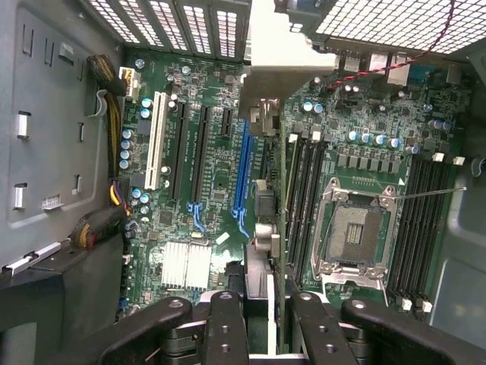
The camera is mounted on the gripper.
(1) If the heatsink at 186,265 were slid straight toward the gpu at 267,122, would it move left or right across the image?
Solution: right
(2) Going straight to the heatsink at 186,265 from the bare CPU socket at 357,229, does the wrist move toward the image's right or left side?
Solution: left
(3) A person stands in front of the camera, facing it. Which of their hands, left or right, is farther from the bare CPU socket at 357,229?
Solution: right
(4) If a loop walks image rows from top to bottom, which of the gpu at 267,122 or the heatsink at 186,265 does it hit last?
Solution: the heatsink
